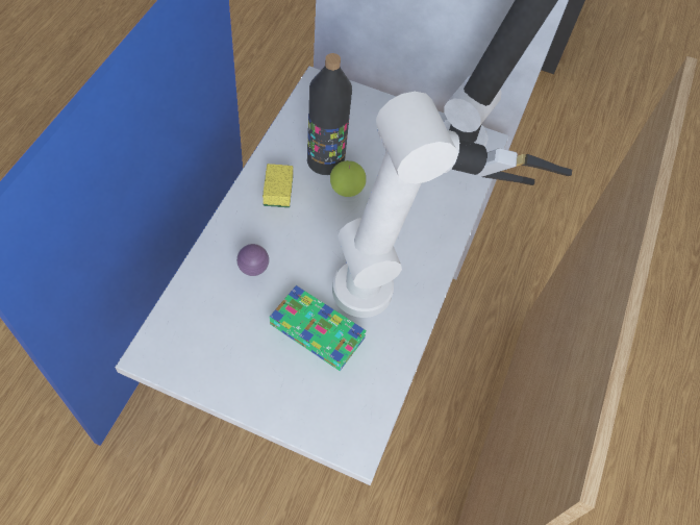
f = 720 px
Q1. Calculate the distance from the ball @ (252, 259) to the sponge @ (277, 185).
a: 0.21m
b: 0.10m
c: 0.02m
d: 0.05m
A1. a

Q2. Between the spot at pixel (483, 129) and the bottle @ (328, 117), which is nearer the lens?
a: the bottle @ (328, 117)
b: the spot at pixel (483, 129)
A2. a

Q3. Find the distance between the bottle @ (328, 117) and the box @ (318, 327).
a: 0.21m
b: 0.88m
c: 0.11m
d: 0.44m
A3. d

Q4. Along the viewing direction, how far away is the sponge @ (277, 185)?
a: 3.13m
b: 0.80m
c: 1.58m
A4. c

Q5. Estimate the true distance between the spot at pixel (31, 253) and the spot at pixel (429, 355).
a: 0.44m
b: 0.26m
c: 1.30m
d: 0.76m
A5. c

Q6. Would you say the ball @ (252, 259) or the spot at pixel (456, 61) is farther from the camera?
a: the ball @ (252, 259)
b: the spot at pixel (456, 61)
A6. b

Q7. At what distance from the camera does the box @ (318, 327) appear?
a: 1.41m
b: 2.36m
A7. a

